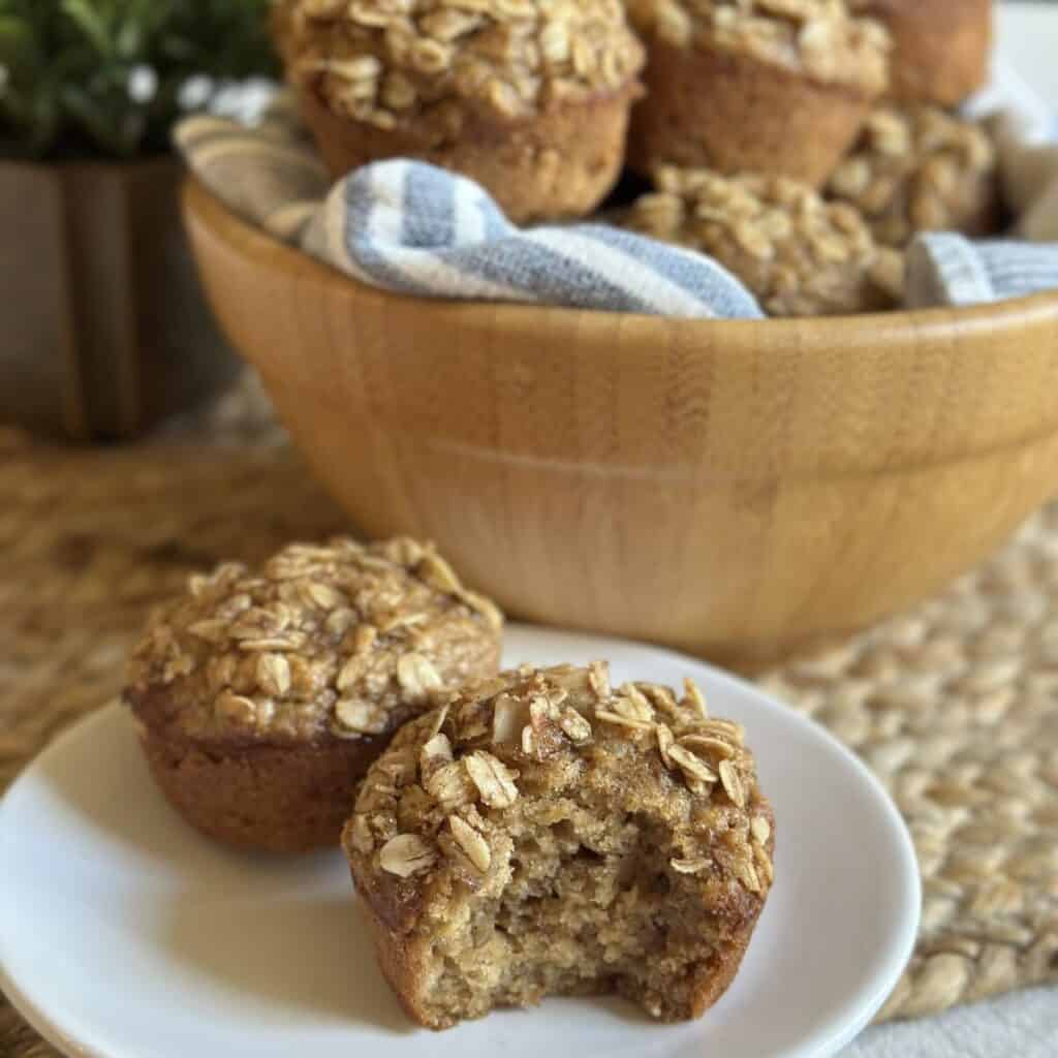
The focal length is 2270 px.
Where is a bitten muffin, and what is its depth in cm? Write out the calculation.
Location: (562, 846)
Endpoints: (352, 866), (772, 831)
Apparent size = √((772 − 352)² + (866 − 831)²) = 421 px
Physical size ≈ 7.0 cm
Distance from the camera = focal length × physical size ÷ apparent size = 2270 × 7.0 ÷ 421 = 37.7 cm
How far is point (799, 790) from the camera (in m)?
0.421
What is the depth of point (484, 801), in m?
0.371
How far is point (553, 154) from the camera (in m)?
0.466
